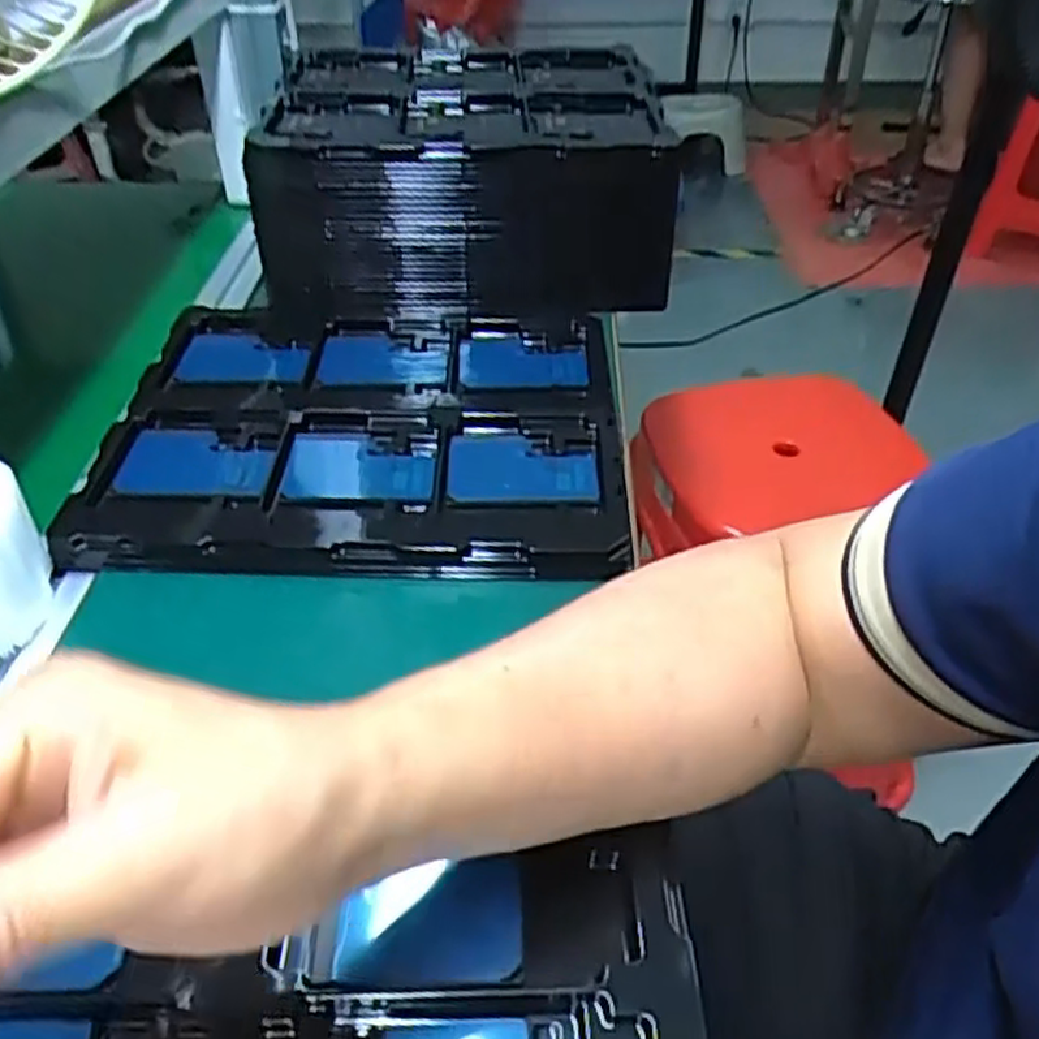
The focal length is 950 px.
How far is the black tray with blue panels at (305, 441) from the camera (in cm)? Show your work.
Opposite edges: (47, 528), (633, 539)
Physical span ≈ 38.8 cm
Apparent span = √((633 - 47)² + (539 - 528)²) = 586 px
Depth = focal length · physical span / apparent span = 950 · 38.8 / 586 = 62.9 cm
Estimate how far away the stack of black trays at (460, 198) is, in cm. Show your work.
Opposite edges: (246, 184), (678, 181)
Physical span ≈ 36.7 cm
Apparent span = √((678 - 246)² + (184 - 181)²) = 432 px
Depth = focal length · physical span / apparent span = 950 · 36.7 / 432 = 80.7 cm
